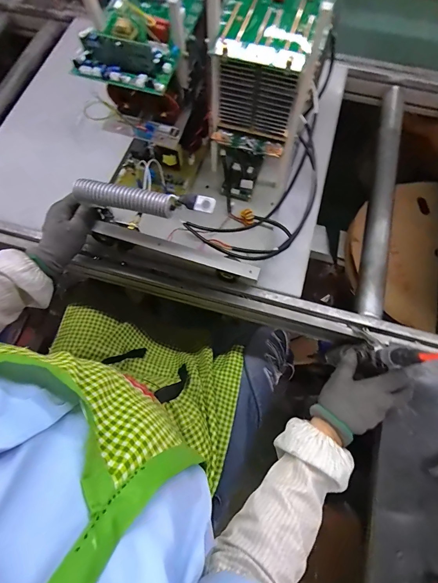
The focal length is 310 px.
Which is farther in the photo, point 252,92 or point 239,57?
point 252,92

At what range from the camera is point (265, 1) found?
1.304ft

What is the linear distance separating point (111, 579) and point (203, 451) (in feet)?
1.064

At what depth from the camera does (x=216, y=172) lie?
607mm

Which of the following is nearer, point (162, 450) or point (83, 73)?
point (162, 450)

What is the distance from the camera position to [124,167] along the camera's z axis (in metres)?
0.575

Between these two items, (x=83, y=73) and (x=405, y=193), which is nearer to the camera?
(x=83, y=73)

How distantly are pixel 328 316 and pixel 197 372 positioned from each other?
0.920 feet

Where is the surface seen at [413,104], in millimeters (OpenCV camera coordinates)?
(452, -434, 722)

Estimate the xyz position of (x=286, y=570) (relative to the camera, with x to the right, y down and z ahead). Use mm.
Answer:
(72, 296, 330)

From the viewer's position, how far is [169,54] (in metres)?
0.386

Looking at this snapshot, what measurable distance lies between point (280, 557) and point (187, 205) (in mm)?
421

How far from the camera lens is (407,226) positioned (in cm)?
79.6

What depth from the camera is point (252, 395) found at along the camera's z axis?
616mm

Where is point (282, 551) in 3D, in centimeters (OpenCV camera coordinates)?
(6.9, 28.2, 33.8)

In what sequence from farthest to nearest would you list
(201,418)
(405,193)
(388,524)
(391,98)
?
(405,193) > (391,98) > (201,418) > (388,524)

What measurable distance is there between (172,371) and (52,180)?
607 mm

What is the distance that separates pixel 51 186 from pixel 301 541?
3.090ft

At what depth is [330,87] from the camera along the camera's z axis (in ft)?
2.175

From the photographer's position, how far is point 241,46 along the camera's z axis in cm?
38.1

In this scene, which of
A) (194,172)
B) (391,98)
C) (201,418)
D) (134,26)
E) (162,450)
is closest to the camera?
(162,450)

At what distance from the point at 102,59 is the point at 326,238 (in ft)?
2.138

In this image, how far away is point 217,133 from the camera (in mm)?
500
